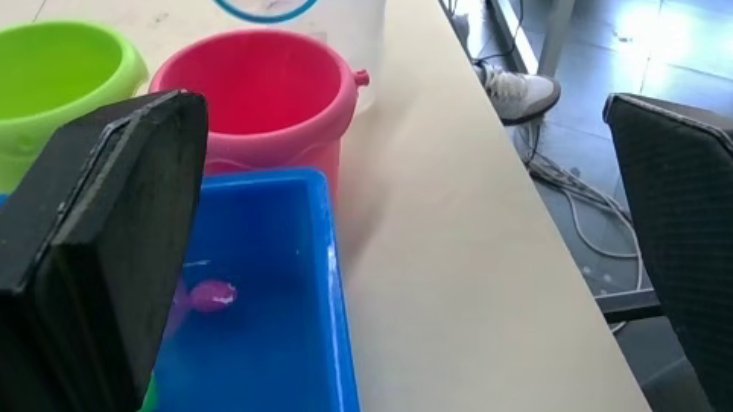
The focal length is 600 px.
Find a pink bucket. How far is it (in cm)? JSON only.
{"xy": [279, 91], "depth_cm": 37.3}
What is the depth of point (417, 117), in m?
0.464
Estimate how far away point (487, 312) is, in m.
0.328
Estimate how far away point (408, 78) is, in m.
0.508
